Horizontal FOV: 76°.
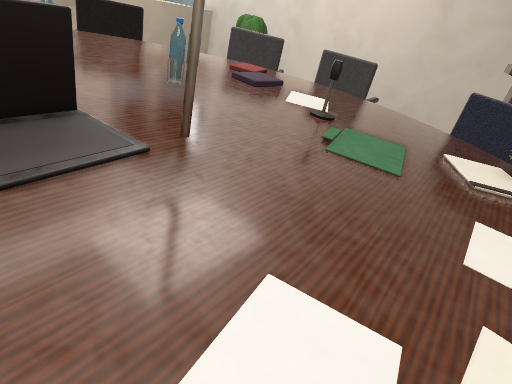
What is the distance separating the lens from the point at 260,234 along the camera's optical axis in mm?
634

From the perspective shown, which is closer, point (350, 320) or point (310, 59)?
point (350, 320)

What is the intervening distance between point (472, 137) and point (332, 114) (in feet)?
3.270

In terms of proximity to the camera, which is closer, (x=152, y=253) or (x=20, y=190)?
(x=152, y=253)

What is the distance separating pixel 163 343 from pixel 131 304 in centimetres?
7.4

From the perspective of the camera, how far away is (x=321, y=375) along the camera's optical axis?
0.403 meters

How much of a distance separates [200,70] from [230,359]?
1.757 m

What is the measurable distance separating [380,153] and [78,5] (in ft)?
7.356

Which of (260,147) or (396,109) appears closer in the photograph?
(260,147)

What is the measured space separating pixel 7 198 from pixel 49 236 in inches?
5.37

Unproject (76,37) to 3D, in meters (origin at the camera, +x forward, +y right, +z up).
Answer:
(1.962, -1.073, 0.924)

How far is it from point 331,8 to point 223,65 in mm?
2371

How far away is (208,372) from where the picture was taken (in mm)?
377

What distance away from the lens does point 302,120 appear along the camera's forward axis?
1.408 m

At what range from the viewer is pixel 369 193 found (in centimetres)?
90.3

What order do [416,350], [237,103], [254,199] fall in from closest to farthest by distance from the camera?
[416,350]
[254,199]
[237,103]

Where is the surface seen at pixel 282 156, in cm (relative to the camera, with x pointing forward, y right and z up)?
(100.5, 8.1, 10.9)

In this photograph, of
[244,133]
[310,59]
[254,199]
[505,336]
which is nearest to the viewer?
[505,336]

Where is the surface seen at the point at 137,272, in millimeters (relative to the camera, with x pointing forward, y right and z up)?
(488, -176, -120)

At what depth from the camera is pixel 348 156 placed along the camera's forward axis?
1.107 metres

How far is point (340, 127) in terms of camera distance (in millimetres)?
1438

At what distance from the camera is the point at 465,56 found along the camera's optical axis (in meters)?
3.285

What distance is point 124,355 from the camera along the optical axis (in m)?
0.377
